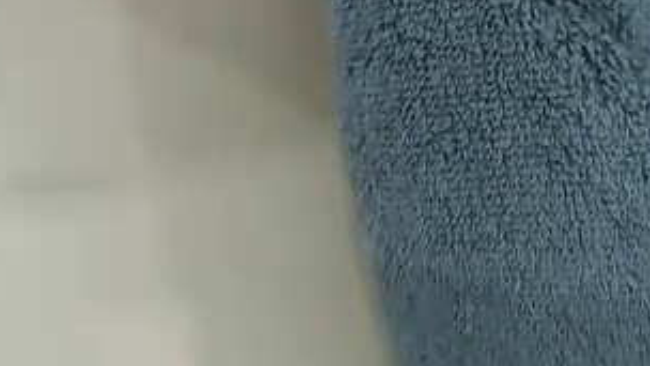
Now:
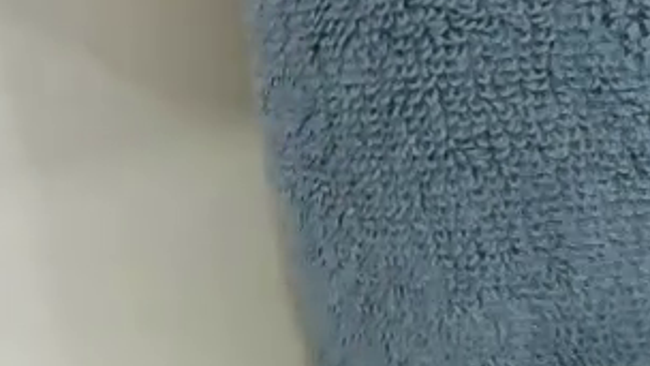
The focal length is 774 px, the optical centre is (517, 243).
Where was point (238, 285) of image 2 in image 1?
[331, 265]
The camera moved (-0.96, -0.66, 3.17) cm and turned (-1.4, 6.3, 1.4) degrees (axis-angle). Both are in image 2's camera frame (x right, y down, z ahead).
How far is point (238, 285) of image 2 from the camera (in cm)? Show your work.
Same point in image 1: (331, 265)
Lens distortion: too large to triangulate
Depth ≈ 15.7 cm
